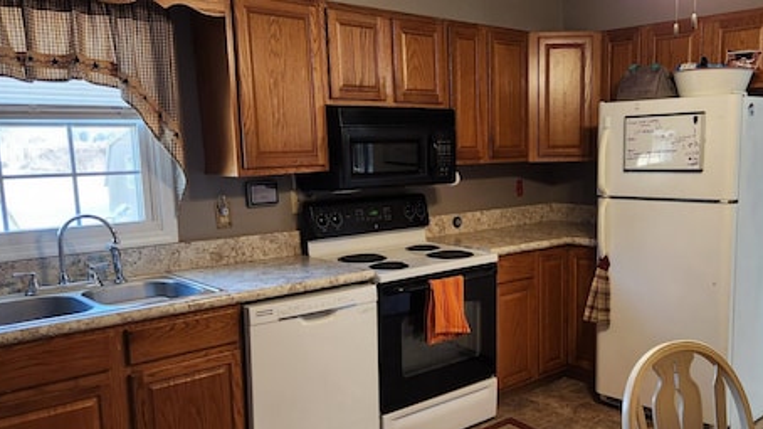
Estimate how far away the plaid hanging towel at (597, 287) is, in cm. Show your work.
Opposite edges: (603, 255), (602, 327)
True span ≈ 37.1 cm
Span in the image = √((603 − 602)² + (327 − 255)²) = 72 px
Focal length ≈ 700 px
Distance = focal length × true span / span in the image = 700 × 37.1 / 72 = 360.7 cm
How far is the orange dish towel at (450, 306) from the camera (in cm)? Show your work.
Opposite edges: (447, 276), (447, 340)
True span ≈ 28.8 cm
Span in the image = 340 − 276 = 64 px
Distance = focal length × true span / span in the image = 700 × 28.8 / 64 = 315.0 cm
